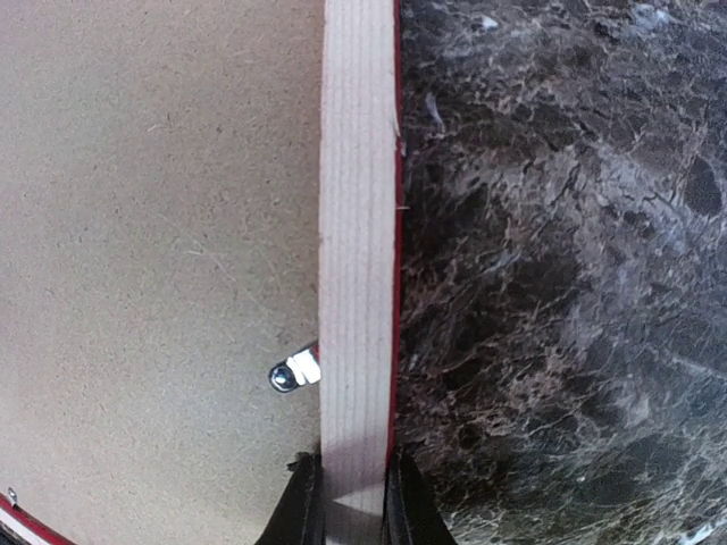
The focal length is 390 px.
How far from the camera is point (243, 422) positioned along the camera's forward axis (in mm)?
98

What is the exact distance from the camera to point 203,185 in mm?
91

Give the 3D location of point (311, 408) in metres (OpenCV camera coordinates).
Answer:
(-0.011, 0.034, 0.094)

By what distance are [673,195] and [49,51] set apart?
211 millimetres

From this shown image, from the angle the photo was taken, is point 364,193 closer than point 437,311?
Yes

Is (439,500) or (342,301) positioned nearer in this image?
(342,301)

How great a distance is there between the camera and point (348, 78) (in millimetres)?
72

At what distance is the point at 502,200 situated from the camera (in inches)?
3.63

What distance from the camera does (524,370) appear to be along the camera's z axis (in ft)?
0.314

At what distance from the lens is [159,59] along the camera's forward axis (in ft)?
0.292

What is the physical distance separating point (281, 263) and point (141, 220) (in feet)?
0.140

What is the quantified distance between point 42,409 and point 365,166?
0.498ft

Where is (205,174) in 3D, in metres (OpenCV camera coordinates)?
(-0.037, -0.025, 0.091)

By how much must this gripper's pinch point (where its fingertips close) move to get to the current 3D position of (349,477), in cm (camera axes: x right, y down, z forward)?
(-0.1, -0.5, -1.3)

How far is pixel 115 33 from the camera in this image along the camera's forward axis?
9.1 cm

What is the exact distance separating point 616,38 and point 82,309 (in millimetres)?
181

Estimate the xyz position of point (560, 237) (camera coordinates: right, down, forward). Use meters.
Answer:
(0.053, -0.009, 0.090)

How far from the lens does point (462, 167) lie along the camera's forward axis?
93mm

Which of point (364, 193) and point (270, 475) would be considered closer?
point (364, 193)

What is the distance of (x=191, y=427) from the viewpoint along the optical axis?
0.329 ft

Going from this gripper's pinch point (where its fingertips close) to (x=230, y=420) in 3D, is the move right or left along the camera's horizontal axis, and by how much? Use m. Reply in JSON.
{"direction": "left", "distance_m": 0.034}

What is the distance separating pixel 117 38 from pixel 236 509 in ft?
0.503

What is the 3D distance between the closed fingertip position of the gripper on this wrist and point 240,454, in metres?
0.033

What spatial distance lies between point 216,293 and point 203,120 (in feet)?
0.145

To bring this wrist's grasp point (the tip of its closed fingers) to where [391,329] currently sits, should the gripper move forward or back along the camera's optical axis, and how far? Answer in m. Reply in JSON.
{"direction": "back", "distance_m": 0.017}
